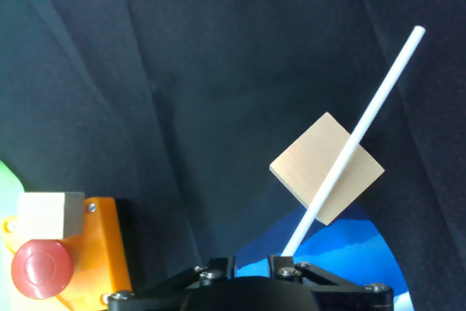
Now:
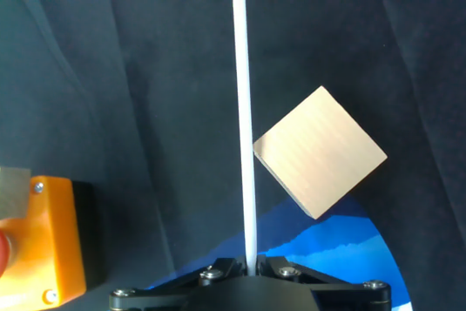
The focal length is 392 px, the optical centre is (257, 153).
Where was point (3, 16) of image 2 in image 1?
[41, 55]
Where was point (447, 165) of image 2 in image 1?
[435, 172]
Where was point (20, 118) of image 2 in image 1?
[61, 145]
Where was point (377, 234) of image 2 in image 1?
[378, 234]
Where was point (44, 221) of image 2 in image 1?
[98, 236]
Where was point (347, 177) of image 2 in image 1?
[352, 188]
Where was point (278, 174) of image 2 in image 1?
[293, 188]
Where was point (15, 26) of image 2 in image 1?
[52, 63]
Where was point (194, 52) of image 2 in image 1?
[212, 81]
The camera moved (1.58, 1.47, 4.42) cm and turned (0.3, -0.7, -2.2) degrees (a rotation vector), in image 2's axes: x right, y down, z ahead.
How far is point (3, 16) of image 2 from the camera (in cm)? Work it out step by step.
Match in image 1: (41, 55)
Lens distortion: small
Without the rotation = (41, 55) rotated by (-0.3, 0.7, 2.2) degrees = (51, 50)
Shift in x = 51 - 3 = 48 px
Pixels from centre = 51 - 257 = -206 px
Depth = (focal length * move right - pixels from centre * move ahead) / shift = (392 * 1.58 - (-206) * 4.42) / 48 = (619.36 - (-910.52)) / 48 = 1529.88 / 48 = 31.9 cm
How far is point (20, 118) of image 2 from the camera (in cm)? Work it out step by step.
Match in image 1: (61, 145)
Lens distortion: small
Without the rotation = (61, 145) rotated by (-0.3, 0.7, 2.2) degrees = (67, 140)
Shift in x = 67 - 20 = 47 px
Pixels from centre = 67 - 257 = -190 px
Depth = (focal length * move right - pixels from centre * move ahead) / shift = (392 * 1.58 - (-190) * 4.42) / 47 = (619.36 - (-839.8)) / 47 = 1459.16 / 47 = 31.0 cm
